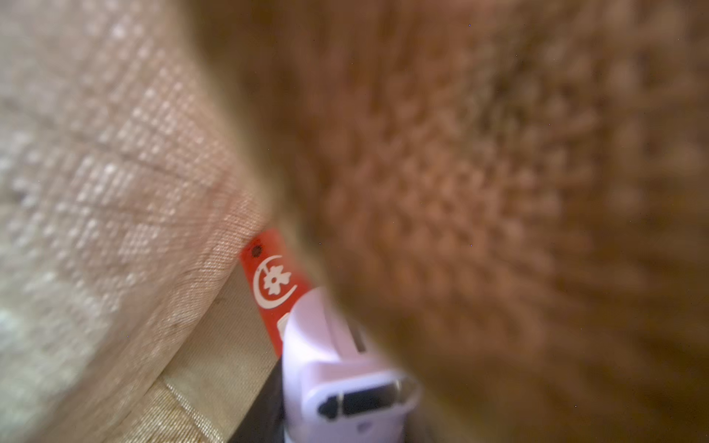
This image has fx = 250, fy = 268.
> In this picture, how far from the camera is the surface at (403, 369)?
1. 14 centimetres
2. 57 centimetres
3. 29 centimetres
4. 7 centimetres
4
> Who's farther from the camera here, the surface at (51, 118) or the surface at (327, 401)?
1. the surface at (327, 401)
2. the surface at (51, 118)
1
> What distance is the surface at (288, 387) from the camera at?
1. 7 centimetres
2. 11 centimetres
1
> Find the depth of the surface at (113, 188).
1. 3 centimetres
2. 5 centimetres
2
